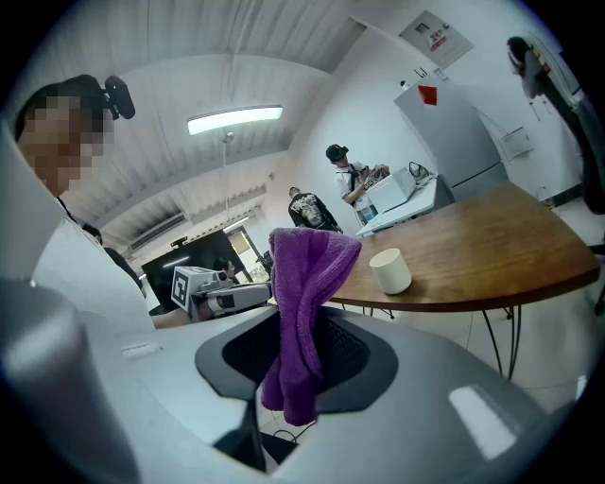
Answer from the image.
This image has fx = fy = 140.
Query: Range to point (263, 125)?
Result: Estimated at 223.2 centimetres.
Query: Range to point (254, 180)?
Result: Estimated at 405.3 centimetres.
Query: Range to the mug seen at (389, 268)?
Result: Estimated at 31.9 centimetres.
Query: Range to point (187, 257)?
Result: Estimated at 175.6 centimetres.
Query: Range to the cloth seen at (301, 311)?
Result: Estimated at 9.5 centimetres.
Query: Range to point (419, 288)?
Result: Estimated at 28.7 centimetres.
